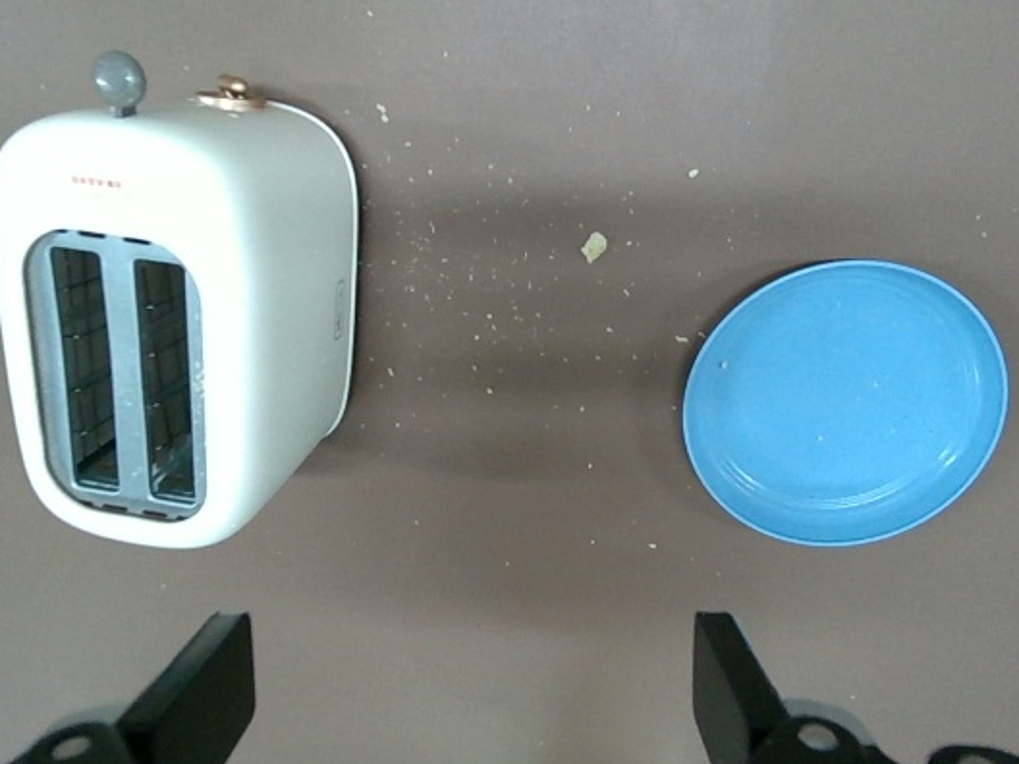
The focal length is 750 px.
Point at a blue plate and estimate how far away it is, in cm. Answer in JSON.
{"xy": [846, 396], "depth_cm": 48.6}
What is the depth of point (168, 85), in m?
0.471
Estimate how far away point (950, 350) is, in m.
0.465
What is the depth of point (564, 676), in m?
0.595
